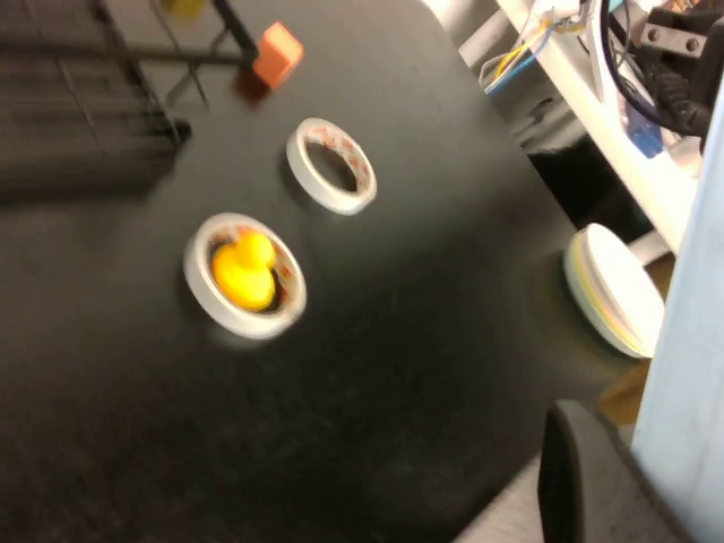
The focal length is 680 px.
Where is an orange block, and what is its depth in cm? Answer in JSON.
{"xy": [279, 50], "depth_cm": 69.0}
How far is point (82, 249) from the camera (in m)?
0.472
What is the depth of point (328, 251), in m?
0.630
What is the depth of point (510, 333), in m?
0.755
